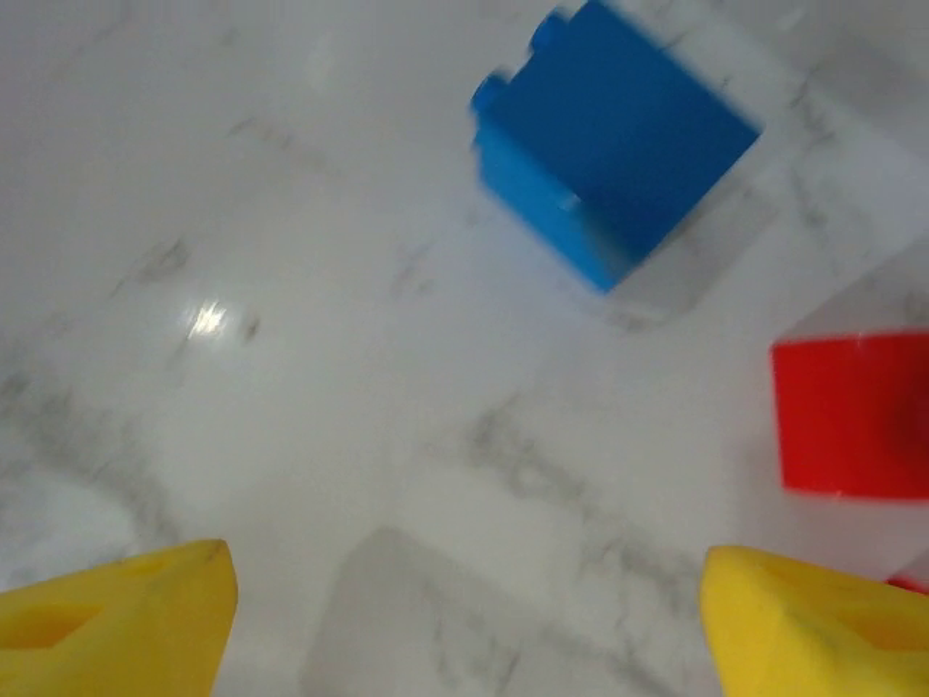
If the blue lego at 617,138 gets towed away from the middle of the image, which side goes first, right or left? Right
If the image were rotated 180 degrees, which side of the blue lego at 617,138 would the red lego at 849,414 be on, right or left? Left
